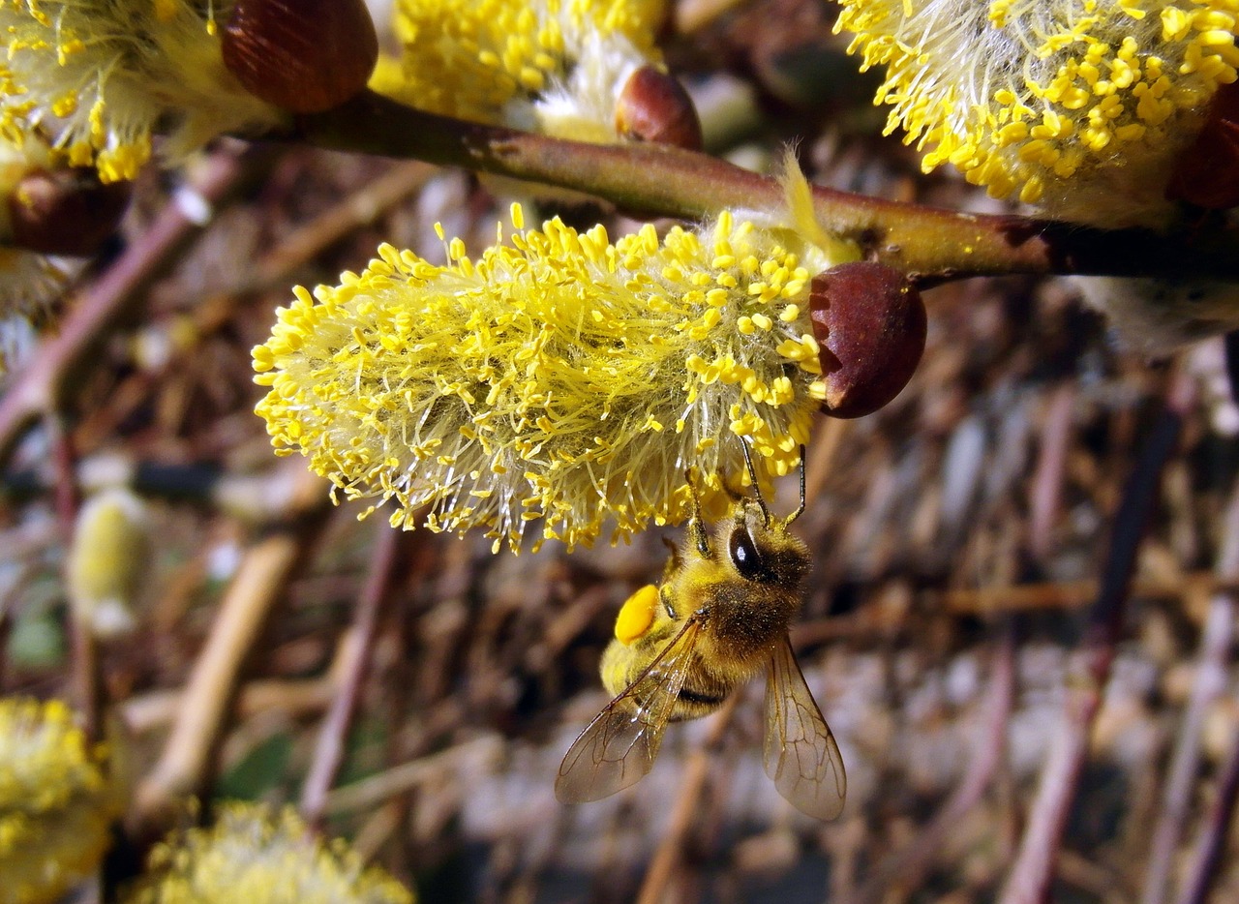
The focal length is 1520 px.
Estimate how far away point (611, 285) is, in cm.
5.5
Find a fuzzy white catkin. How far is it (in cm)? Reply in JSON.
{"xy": [108, 561], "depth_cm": 10.2}
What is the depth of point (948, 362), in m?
0.135
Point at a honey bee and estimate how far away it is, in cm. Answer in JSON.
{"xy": [711, 661], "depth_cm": 6.8}
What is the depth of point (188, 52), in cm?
5.6
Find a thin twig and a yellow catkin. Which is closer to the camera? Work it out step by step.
Thin twig: at (225, 663), depth ≈ 10.9 cm
Yellow catkin: at (552, 376), depth ≈ 5.5 cm
Compare the depths: 5.5 < 10.9
Closer: yellow catkin
